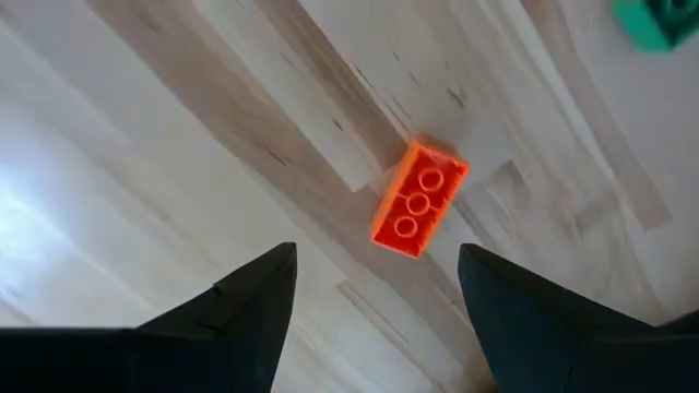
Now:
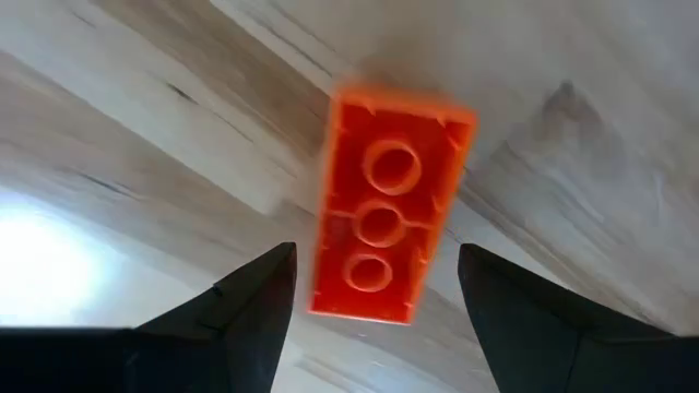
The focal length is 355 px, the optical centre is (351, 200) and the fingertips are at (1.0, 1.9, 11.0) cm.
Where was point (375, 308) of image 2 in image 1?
[403, 246]
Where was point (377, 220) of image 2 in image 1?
[417, 201]
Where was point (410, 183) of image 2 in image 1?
[436, 188]
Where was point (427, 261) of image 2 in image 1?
[434, 226]
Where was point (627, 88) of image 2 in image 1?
[536, 170]
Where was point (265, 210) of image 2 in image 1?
[355, 189]
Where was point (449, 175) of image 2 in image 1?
[453, 188]
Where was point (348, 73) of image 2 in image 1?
[415, 132]
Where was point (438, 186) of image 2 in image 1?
[447, 192]
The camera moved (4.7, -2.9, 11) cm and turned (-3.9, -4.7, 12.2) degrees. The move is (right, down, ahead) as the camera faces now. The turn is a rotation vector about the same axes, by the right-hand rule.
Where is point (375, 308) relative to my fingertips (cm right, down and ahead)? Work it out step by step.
Same point in image 1: (403, 246)
Lens distortion: small
Without the rotation = (403, 246) rotated by (3.9, 4.7, -12.2) degrees = (439, 207)
Disparity in y = 207 - 308 = -101 px
Pixels from centre = 207 - 200 = 7 px
Depth = (focal length * move down - pixels from centre * move ahead) / disparity = (355 * (-2.9) - 7 * 11) / (-101) = (-1029.5 - 77) / (-101) = -1106.5 / (-101) = 11.0 cm
Right of the camera = (x - centre x) * depth / focal length = (375 - 351) * 11.0 / 355 = 0.7 cm
Down from the camera = (y - centre y) * depth / focal length = (308 - 200) * 11.0 / 355 = 3.3 cm
Offset = (right, down, depth) - fingertips = (0.7, 3.3, 11.0) - (1.0, 1.9, 11.0) = (-0.3, 1.4, 0.0) cm
If I closed now, would that point be between the fingertips? maybe
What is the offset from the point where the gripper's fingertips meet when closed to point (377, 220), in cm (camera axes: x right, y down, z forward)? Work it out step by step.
Same point in image 1: (417, 201)
Lens distortion: small
Without the rotation = (417, 201) rotated by (3.9, 4.7, -12.2) degrees = (444, 159)
Disparity in x = 444 - 377 = 67 px
Pixels from centre = 444 - 351 = 93 px
Depth = (focal length * move right - pixels from centre * move ahead) / disparity = (355 * 4.7 - 93 * 11) / 67 = (1668.5 - 1023) / 67 = 645.5 / 67 = 9.6 cm
Right of the camera = (x - centre x) * depth / focal length = (377 - 351) * 9.6 / 355 = 0.7 cm
Down from the camera = (y - centre y) * depth / focal length = (220 - 200) * 9.6 / 355 = 0.5 cm
Offset = (right, down, depth) - fingertips = (0.7, 0.5, 9.6) - (1.0, 1.9, 11.0) = (-0.3, -1.4, -1.4) cm
If I closed now, would that point be between the fingertips? maybe
